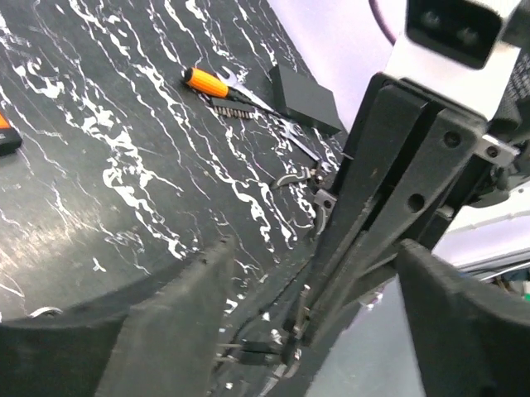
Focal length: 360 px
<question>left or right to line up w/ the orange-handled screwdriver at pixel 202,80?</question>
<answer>Left.</answer>
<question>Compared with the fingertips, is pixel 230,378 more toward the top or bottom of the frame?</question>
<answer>Bottom.</answer>
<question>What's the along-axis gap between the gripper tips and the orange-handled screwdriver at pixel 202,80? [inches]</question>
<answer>15.0 inches.</answer>
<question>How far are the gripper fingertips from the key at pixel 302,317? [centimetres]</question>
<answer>3.6 centimetres.</answer>
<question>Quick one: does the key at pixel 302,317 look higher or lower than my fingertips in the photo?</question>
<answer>Lower.</answer>
